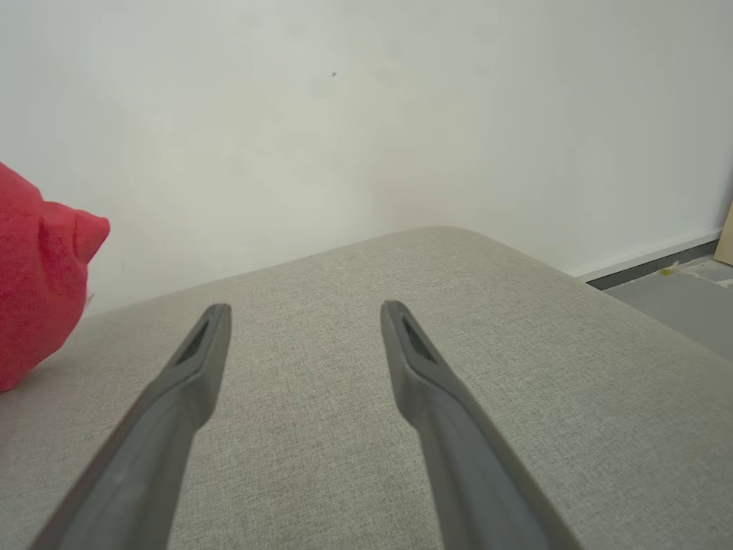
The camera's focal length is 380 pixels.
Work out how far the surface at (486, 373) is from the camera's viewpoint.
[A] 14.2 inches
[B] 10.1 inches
[B] 10.1 inches
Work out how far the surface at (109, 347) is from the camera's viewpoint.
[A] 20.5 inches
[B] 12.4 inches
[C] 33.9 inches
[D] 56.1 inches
[B] 12.4 inches
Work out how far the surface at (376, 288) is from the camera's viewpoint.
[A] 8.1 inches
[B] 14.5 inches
[B] 14.5 inches
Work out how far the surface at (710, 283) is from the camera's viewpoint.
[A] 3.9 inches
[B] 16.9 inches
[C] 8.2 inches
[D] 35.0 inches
[D] 35.0 inches
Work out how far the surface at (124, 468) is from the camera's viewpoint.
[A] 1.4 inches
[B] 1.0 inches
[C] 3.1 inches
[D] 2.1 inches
[D] 2.1 inches
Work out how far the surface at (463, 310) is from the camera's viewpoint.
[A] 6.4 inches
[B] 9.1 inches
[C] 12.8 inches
[C] 12.8 inches
